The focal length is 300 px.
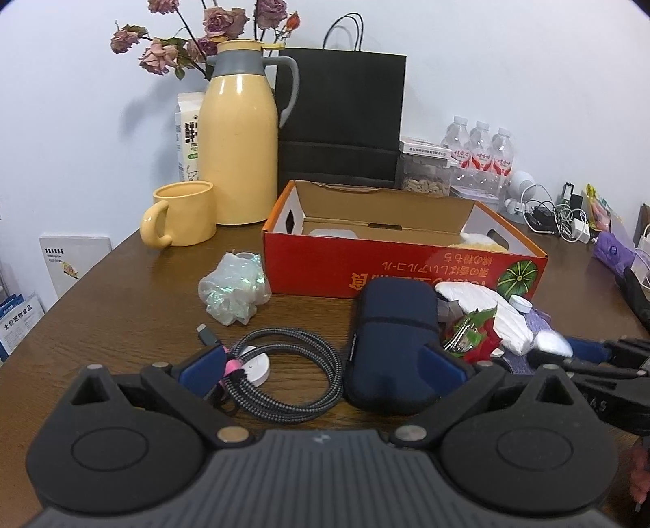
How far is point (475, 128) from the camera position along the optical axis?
0.62 metres

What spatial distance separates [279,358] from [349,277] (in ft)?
0.37

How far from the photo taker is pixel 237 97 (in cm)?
39.4

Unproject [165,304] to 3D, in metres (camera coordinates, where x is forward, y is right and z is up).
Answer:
(0.289, -0.166, -0.036)

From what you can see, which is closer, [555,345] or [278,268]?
[555,345]

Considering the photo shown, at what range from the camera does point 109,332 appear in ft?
0.79

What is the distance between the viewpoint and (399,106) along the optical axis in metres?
0.51

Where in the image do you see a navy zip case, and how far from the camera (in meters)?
(390, 345), 0.217 meters

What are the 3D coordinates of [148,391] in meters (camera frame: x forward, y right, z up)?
(0.077, -0.053, -0.037)

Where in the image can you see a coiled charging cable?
[293,366]

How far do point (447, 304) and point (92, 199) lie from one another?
981mm

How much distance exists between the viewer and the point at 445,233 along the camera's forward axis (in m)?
0.51

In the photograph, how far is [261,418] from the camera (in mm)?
176

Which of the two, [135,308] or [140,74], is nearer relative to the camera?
[135,308]

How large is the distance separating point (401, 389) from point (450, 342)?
7.3cm

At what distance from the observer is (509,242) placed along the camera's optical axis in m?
0.37

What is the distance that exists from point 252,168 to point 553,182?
81.1cm

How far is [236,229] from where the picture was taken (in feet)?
1.56

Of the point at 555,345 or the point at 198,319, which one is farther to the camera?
the point at 198,319
